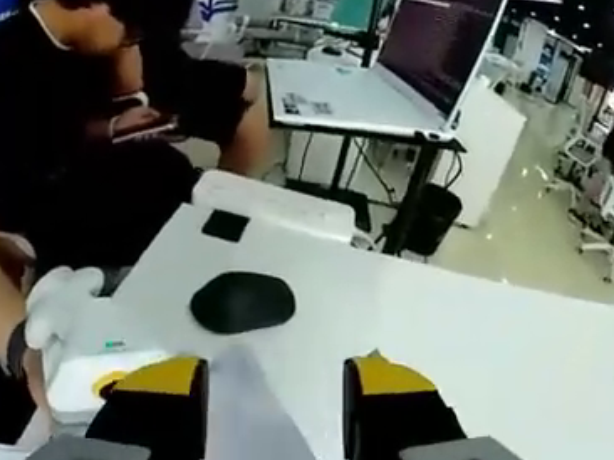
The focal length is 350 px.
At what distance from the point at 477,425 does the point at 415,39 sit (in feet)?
1.995

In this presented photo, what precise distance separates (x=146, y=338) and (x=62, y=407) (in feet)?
0.212

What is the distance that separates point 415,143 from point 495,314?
25.9cm

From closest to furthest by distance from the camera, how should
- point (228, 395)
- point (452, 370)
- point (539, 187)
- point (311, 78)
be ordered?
point (228, 395), point (452, 370), point (311, 78), point (539, 187)

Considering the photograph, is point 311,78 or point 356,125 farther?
point 311,78

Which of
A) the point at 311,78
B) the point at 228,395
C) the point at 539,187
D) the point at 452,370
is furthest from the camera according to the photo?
the point at 539,187

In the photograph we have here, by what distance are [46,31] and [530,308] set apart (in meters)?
0.935

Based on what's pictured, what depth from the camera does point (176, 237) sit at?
1.338 feet

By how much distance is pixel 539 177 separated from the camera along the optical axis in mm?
3227

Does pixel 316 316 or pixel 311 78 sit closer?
pixel 316 316

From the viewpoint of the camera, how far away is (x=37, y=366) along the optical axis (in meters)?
0.184

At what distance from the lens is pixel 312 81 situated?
0.560 metres

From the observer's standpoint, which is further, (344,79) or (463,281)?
(344,79)

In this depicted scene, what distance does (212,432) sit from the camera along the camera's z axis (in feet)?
0.802

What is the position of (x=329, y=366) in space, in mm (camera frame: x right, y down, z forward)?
(23, 130, 319)

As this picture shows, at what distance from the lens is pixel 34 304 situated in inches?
5.87

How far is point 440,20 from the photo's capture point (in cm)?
48.7

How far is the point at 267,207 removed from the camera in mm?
481

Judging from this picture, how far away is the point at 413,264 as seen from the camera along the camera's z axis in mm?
461

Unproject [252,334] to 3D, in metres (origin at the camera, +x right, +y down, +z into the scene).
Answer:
(-0.051, 0.102, 0.330)

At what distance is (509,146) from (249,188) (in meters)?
1.709

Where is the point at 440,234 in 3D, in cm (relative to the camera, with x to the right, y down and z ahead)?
(64.9, 2.8, 163.7)

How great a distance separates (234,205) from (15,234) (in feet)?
1.576
